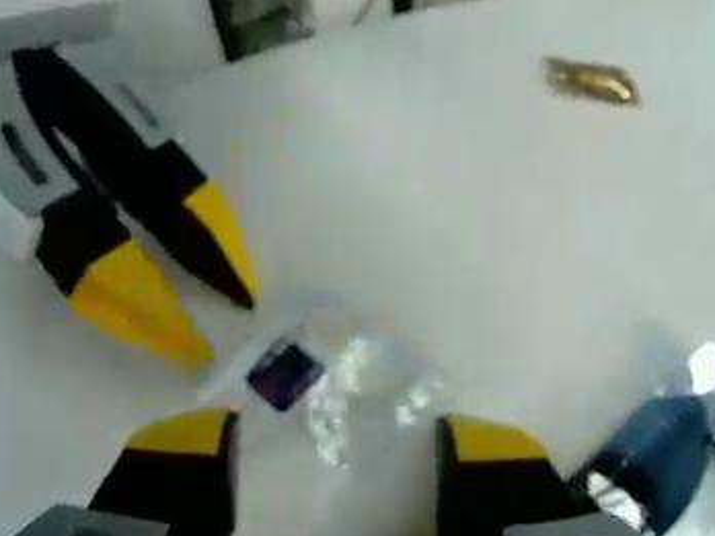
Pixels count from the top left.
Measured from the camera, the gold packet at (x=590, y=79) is 25 centimetres away.
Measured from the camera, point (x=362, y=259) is 17 centimetres away.
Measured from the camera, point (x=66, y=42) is 12 centimetres away.
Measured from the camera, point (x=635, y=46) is 29 centimetres away.
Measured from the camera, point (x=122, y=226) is 12 centimetres away.
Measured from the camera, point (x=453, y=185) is 20 centimetres away.
